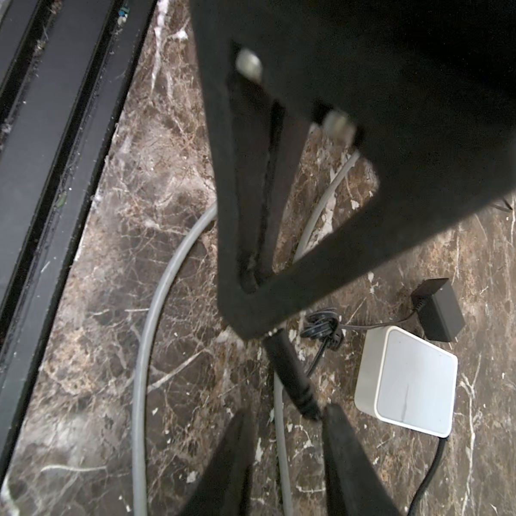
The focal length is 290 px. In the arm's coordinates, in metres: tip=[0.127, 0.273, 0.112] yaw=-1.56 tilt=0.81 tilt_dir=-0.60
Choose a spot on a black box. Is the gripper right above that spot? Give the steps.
Black box: pixel (442, 323)
Spot straight below the gripper: (200, 367)
Error right in the image ≈ 0.221 m
Error up in the image ≈ 0.019 m
Image right, in the arm's axes = (cos(yaw), sin(yaw)) = (cos(-1.56), sin(-1.56)) = (0.011, -1.000)
Image up, in the arm's axes = (-sin(yaw), cos(yaw)) = (1.000, 0.011)
Move = error right × image right + error up × image up = 0.221 × (0.011, -1.000) + 0.019 × (1.000, 0.011) = (0.021, -0.221) m
Goal = tip + move = (0.127, 0.273) + (0.021, -0.221) = (0.148, 0.052) m
Length of the move = √(0.021² + (-0.221)²) = 0.222 m
Lined up (within 0.02 m)? 0.222 ≥ 0.02, so no
